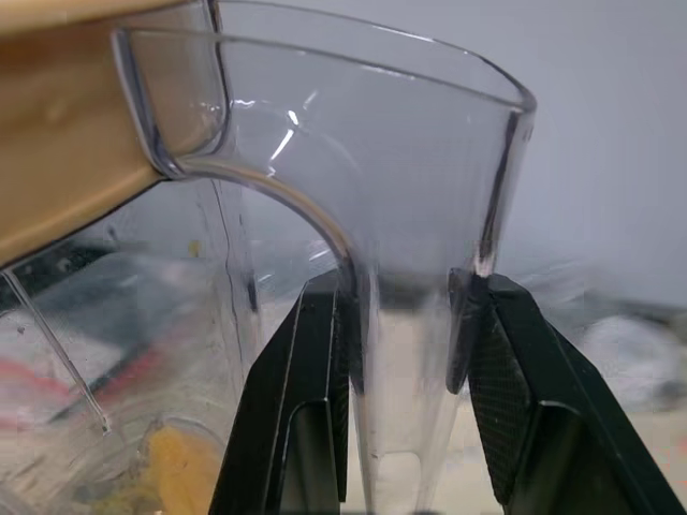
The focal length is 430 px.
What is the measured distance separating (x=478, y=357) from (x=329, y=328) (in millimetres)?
29

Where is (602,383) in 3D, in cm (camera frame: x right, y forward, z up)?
(4.2, 6.7, -2.0)

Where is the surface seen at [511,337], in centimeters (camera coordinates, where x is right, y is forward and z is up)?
(2.8, 6.8, -1.3)

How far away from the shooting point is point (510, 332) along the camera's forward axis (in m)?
0.069

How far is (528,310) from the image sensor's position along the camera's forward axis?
73mm

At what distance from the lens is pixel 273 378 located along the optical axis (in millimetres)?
64

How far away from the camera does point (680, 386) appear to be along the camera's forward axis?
1.402ft

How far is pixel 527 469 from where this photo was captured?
0.068 metres

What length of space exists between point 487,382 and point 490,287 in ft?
0.056

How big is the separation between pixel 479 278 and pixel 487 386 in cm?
2.0

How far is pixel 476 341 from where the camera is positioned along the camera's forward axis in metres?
0.079

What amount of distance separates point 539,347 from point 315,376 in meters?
0.036

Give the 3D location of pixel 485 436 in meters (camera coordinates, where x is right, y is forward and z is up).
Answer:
(0.026, 0.075, -0.032)

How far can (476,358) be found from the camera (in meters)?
0.078

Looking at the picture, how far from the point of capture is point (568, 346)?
0.072 m

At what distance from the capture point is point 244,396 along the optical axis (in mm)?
62
